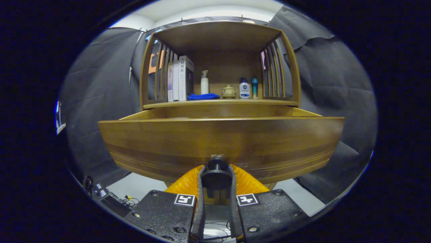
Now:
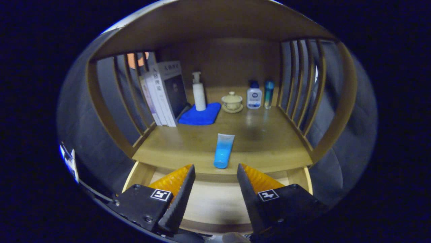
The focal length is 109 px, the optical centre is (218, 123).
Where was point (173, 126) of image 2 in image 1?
[183, 100]
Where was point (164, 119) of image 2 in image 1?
[177, 94]
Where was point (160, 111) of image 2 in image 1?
[176, 88]
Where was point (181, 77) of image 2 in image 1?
[193, 74]
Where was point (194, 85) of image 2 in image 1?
[202, 79]
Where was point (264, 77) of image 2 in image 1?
[250, 76]
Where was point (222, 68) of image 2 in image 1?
[222, 70]
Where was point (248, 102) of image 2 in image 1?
[240, 92]
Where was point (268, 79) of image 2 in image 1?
[253, 76]
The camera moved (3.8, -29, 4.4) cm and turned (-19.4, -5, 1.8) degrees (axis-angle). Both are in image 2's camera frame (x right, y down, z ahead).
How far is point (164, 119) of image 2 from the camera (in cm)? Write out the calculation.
In image 1: (177, 94)
Lens distortion: too large to triangulate
Depth ~ 37.6 cm
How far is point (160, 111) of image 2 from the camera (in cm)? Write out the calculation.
In image 1: (176, 88)
Lens distortion: too large to triangulate
Depth ~ 35.4 cm
